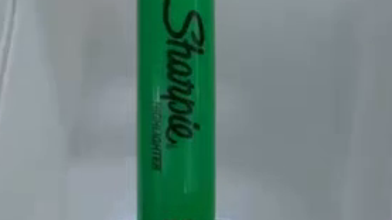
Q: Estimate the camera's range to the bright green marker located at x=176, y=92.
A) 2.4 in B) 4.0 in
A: B) 4.0 in
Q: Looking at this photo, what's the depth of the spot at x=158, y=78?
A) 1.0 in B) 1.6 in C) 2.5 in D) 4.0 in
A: D) 4.0 in
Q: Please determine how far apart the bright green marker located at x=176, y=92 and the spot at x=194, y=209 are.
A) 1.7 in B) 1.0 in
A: B) 1.0 in
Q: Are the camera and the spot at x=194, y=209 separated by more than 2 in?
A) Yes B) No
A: A) Yes
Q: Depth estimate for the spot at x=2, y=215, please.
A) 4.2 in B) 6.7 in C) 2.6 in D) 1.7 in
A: B) 6.7 in
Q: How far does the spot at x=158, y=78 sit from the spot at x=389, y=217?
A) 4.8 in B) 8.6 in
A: A) 4.8 in
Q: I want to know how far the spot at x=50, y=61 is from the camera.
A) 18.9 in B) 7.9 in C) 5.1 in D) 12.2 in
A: B) 7.9 in
